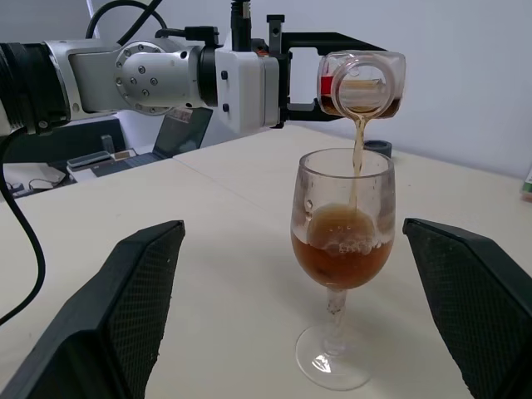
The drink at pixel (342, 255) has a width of 5.8 cm.
